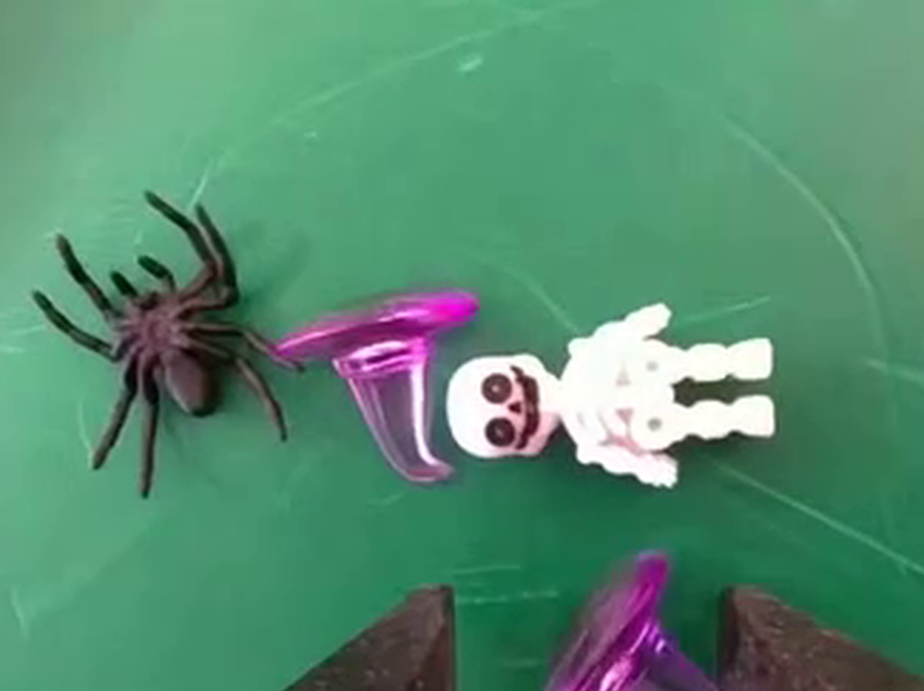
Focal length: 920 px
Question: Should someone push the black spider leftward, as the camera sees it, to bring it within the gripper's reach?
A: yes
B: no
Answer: B

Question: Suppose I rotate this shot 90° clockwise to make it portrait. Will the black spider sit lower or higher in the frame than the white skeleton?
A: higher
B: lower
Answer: A

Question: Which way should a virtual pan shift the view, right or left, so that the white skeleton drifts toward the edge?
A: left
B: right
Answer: A

